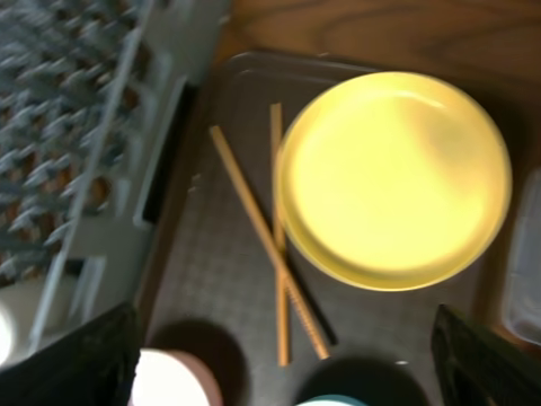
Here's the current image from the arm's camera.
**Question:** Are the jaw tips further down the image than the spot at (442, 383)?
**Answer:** no

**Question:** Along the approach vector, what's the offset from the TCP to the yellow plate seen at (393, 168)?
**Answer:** approx. 9.2 inches

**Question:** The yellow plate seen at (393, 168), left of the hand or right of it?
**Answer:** right

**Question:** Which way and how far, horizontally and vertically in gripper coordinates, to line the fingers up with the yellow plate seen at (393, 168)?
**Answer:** right 3.8 inches; down 1.4 inches

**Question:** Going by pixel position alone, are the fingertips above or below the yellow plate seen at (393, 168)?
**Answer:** below

